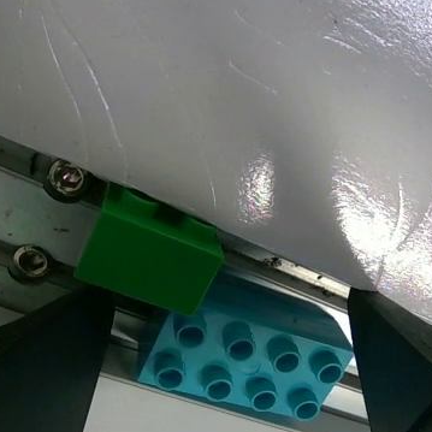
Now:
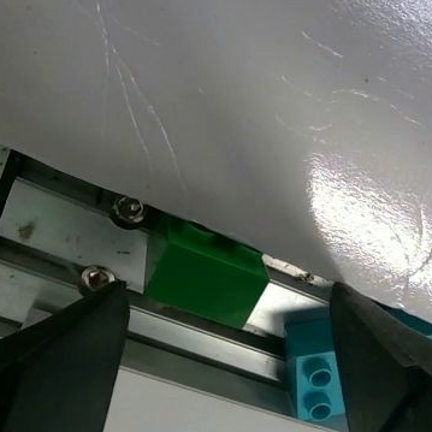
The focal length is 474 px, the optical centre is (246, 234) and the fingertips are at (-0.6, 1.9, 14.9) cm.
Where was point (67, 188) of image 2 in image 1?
out of view
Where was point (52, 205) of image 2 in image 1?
out of view
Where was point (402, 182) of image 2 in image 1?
[377, 146]
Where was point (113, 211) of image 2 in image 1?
[49, 181]
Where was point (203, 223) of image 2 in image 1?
[145, 190]
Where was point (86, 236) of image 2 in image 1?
[16, 210]
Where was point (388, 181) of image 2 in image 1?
[361, 144]
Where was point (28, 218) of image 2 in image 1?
out of view
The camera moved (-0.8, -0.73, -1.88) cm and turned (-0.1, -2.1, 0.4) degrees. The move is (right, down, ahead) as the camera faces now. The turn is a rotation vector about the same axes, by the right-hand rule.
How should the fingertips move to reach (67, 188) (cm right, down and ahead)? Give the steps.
Match in image 1: out of view, so can't triangulate
Depth ≈ 15.2 cm
Right of the camera = (x - centre x) * depth / focal length = (67 - 246) * 15.2 / 474 = -5.7 cm
Down from the camera = (y - centre y) * depth / focal length = (188 - 234) * 15.2 / 474 = -1.5 cm
From the fingertips = (right, down, depth) - fingertips = (-5.7, -1.5, 15.2) - (-0.6, 1.9, 14.9) = (-5.1, -3.4, 0.3) cm
Between the fingers? no
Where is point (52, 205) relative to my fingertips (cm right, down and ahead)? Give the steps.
Match in image 1: out of view, so can't triangulate
Depth ≈ 14.9 cm
Right of the camera = (x - centre x) * depth / focal length = (52 - 246) * 14.9 / 474 = -6.1 cm
Down from the camera = (y - centre y) * depth / focal length = (205 - 234) * 14.9 / 474 = -0.9 cm
From the fingertips = (right, down, depth) - fingertips = (-6.1, -0.9, 14.9) - (-0.6, 1.9, 14.9) = (-5.5, -2.8, 0.0) cm
Between the fingers? no
